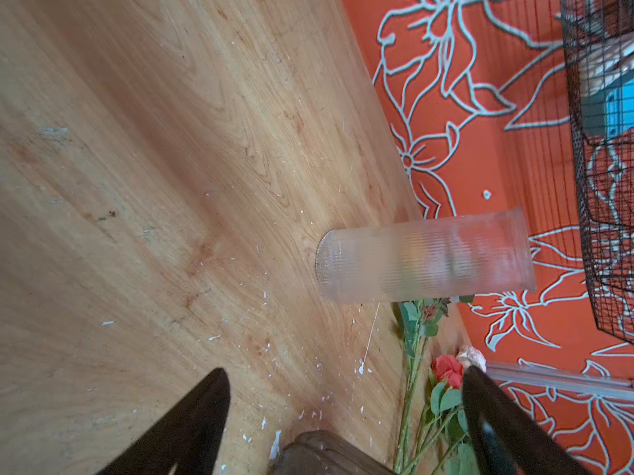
The spot at (132, 268) lies at roughly 7.2 in from the camera.
The picture puts the spot at (526, 139) at a depth of 16.9 in.
Along the optical axis, the spot at (181, 143) is offset behind the spot at (178, 420) by 5.5 in.
Comparing the spot at (531, 212) and the spot at (383, 311), the more distant object is the spot at (531, 212).
Looking through the camera, the spot at (404, 65) is about 17.9 in away.
